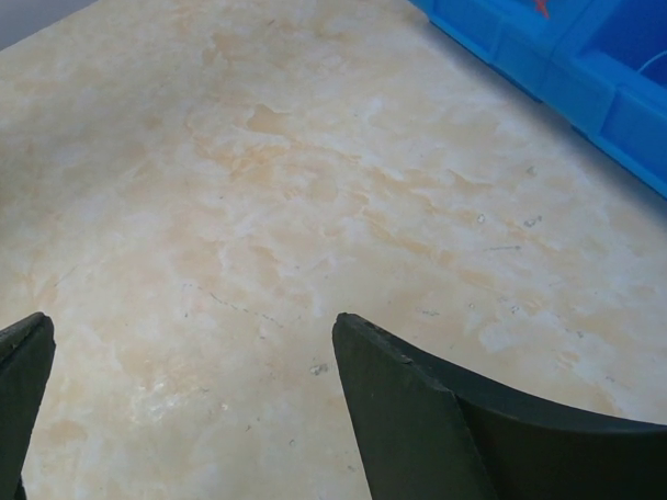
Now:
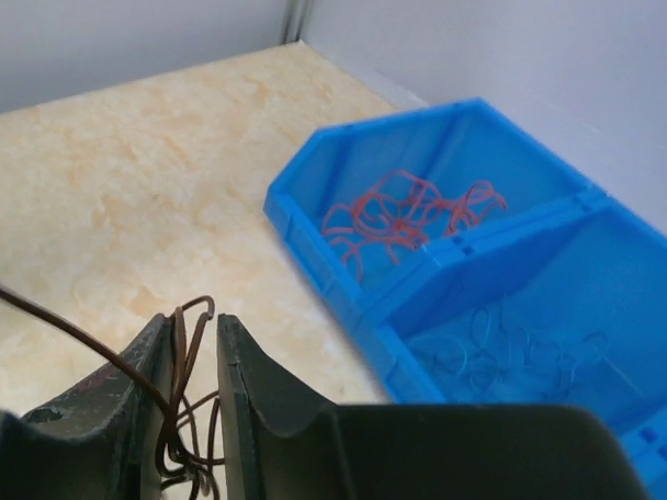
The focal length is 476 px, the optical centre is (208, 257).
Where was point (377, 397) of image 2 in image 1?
[589, 171]
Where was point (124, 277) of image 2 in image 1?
[239, 101]
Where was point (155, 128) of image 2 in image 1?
out of view
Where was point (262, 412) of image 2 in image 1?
on the gripper
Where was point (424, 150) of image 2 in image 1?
out of view
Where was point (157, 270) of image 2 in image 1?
[276, 87]
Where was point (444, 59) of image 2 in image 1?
out of view
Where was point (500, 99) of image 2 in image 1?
out of view
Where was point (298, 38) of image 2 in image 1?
out of view
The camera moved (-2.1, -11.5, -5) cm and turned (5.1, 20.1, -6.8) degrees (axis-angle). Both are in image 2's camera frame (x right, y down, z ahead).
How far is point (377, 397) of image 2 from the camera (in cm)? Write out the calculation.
Match in image 1: (589, 171)
Lens distortion: small
Corrected for the turn = (589, 171) rotated by (-5.1, -20.1, 6.8) degrees = (370, 254)
Shift in y = 254 - 397 = -143 px
Pixels from centre = 254 - 257 = -3 px
Depth = (focal length * move down - pixels from centre * move ahead) / shift = (476 * (-11.5) - (-3) * (-5)) / (-143) = (-5474 - 15) / (-143) = -5489 / (-143) = 38.4 cm
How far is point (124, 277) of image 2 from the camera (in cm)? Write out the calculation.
Match in image 1: (239, 101)
Lens distortion: small
Corrected for the turn = (239, 101) rotated by (-5.1, -20.1, 6.8) degrees = (86, 137)
Shift in y = 137 - 277 = -140 px
Pixels from centre = 137 - 257 = -120 px
Depth = (focal length * move down - pixels from centre * move ahead) / shift = (476 * (-11.5) - (-120) * (-5)) / (-140) = (-5474 - 600) / (-140) = -6074 / (-140) = 43.4 cm
